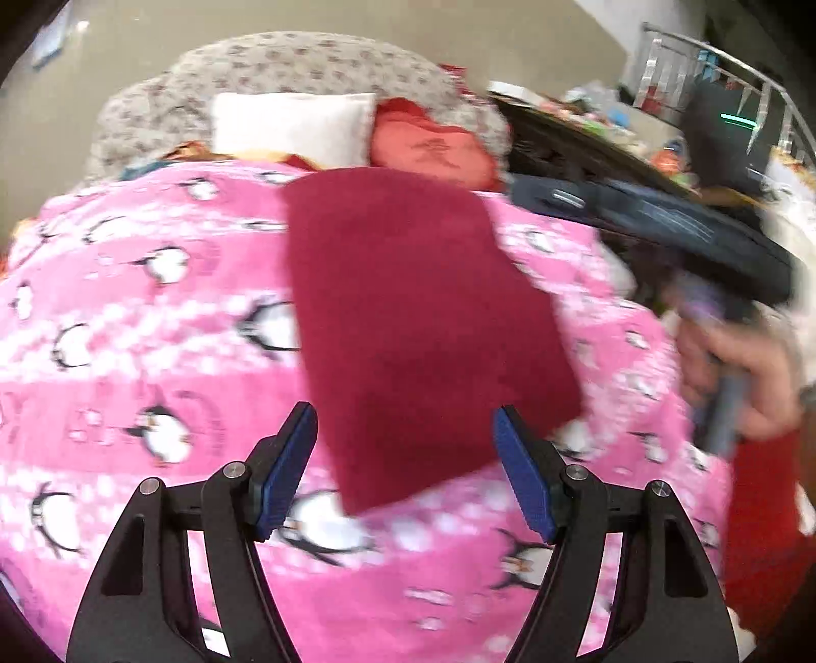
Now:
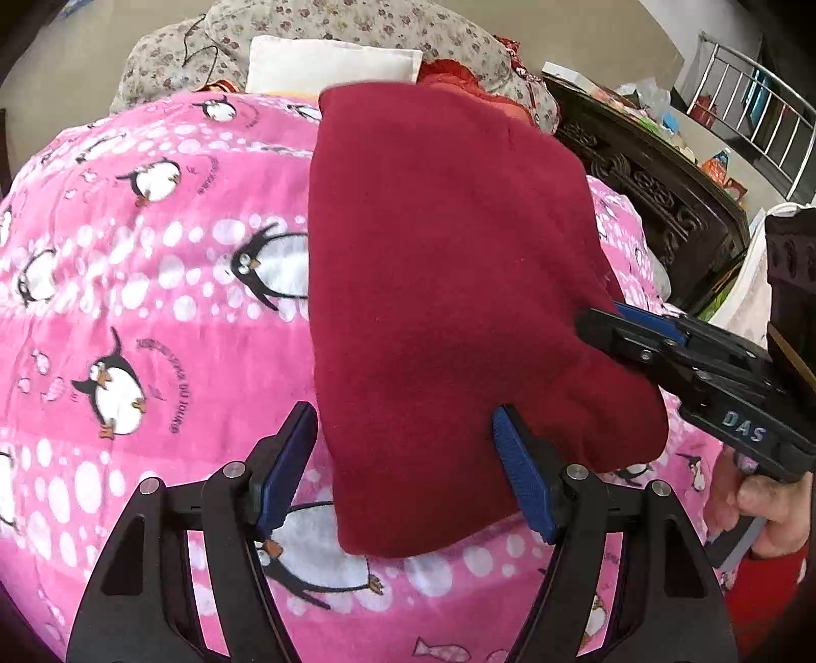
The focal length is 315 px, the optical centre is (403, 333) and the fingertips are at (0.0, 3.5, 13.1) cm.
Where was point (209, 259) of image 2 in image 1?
[223, 327]
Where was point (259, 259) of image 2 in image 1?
[260, 323]
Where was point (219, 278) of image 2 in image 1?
[233, 340]
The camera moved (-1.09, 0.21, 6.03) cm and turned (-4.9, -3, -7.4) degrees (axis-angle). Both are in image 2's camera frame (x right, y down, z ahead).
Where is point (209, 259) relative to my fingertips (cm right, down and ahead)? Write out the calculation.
Match in image 1: (223, 327)
Lens distortion: too large to triangulate
Depth: about 14.2 cm
Right of the camera: about -10.4 cm
Down from the camera: about -4.0 cm
Offset = (right, down, depth) - fingertips = (-10.4, -4.0, 14.2) - (0.0, 3.5, 13.1) = (-10.4, -7.5, 1.1) cm
Would the fingertips close on that exact spot? no
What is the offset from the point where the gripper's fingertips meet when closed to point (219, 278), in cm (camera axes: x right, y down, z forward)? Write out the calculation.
Match in image 1: (233, 340)
Lens distortion: significant, but it mostly cancels in the depth
With the camera's turn undone = (233, 340) rotated by (4.9, 3, 7.4) degrees = (255, 293)
Disparity in x = 255 - 219 = 36 px
Pixels from centre = 255 - 403 = -148 px
Depth = (focal length * move right - pixels from centre * move ahead) / disparity = (315 * (-1.09) - (-148) * 6.03) / 36 = (-343.35 - (-892.44)) / 36 = 549.09 / 36 = 15.3 cm
Right of the camera: about -10.4 cm
Down from the camera: about -3.1 cm
Offset = (right, down, depth) - fingertips = (-10.4, -3.1, 15.3) - (0.0, 3.5, 13.1) = (-10.4, -6.6, 2.2) cm
Would the fingertips close on that exact spot? no
